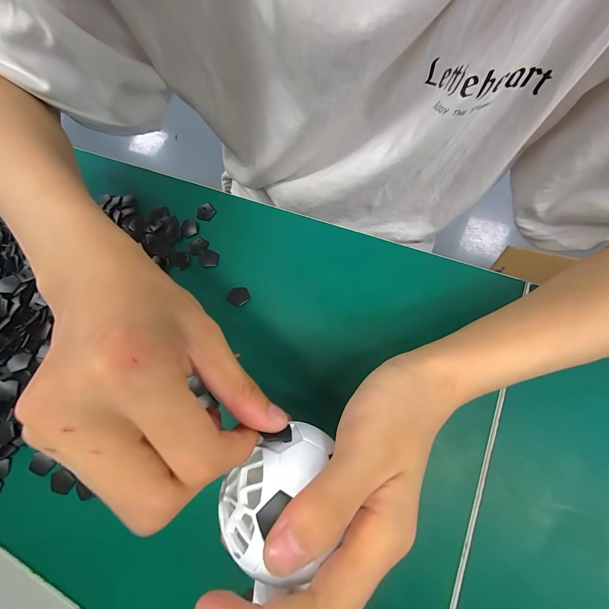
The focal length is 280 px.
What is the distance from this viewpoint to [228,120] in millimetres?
291

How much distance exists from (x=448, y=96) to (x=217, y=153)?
0.736 metres

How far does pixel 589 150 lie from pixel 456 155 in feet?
0.251

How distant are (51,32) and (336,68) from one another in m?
0.189

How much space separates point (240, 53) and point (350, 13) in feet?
0.380

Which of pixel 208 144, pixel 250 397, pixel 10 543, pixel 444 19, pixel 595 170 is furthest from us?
pixel 208 144

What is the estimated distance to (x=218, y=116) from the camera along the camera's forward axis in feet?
0.941

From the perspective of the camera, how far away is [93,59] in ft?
0.666

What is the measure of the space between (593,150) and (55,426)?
307mm

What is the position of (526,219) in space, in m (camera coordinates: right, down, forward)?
(0.199, -0.076, 0.252)

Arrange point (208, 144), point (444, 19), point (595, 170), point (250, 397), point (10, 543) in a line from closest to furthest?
1. point (250, 397)
2. point (444, 19)
3. point (595, 170)
4. point (10, 543)
5. point (208, 144)

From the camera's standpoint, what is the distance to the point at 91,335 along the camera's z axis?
0.095 metres

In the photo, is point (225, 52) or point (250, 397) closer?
point (250, 397)

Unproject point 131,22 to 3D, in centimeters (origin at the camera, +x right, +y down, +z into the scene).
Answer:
(-12.6, -20.6, 20.5)

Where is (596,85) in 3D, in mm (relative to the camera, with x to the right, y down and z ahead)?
(173, -130, 166)

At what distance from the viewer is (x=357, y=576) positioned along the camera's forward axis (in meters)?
0.100

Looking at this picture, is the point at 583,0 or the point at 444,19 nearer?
the point at 583,0

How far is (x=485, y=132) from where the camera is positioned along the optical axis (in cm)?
19.4

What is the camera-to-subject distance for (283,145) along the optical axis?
26.9cm

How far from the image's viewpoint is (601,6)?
0.129 m

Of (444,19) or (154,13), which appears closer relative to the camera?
(444,19)

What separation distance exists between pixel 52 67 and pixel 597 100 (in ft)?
1.172

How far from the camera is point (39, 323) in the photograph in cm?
25.3
